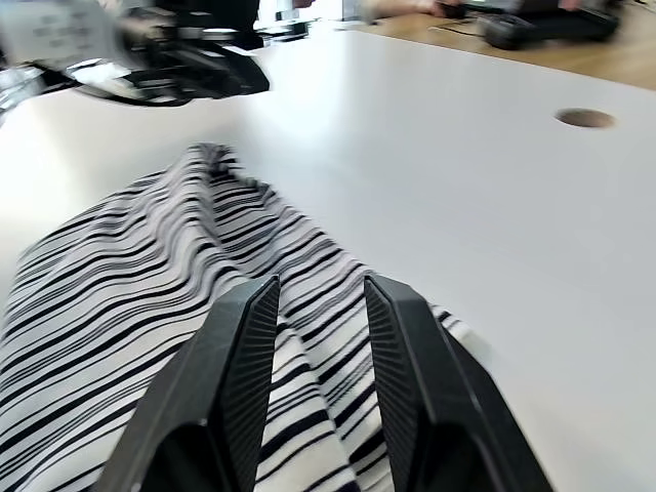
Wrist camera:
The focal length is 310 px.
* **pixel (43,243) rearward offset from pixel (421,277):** 57 mm
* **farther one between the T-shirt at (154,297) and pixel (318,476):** the T-shirt at (154,297)
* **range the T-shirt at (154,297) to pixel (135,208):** 101 mm
